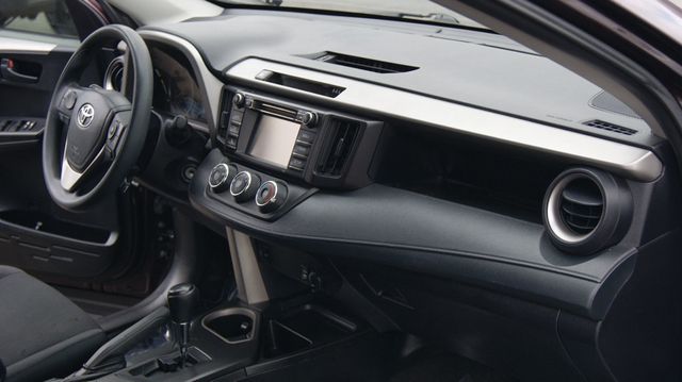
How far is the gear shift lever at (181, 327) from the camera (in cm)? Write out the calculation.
Edge pixels: (188, 282), (179, 364)
Physical span ≈ 14.1 cm
Span in pixels = √((188 − 179)² + (364 − 282)²) = 82 px
Focal length ≈ 940 px
Depth = focal length × physical span / span in pixels = 940 × 14.1 / 82 = 161.6 cm
